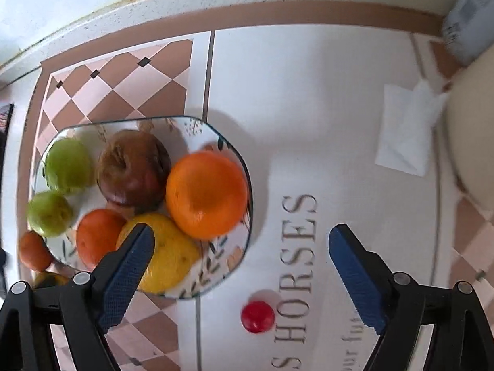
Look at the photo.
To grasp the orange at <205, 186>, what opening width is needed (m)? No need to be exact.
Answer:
It's about 0.06 metres across.
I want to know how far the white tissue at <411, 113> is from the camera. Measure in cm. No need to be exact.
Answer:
The camera is 18 centimetres from the white tissue at <411, 113>.
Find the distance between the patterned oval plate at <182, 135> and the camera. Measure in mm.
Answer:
About 212 millimetres.
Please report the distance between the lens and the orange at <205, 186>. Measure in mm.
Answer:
Looks like 156 millimetres.
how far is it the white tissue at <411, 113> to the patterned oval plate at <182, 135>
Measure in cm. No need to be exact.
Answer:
20 centimetres
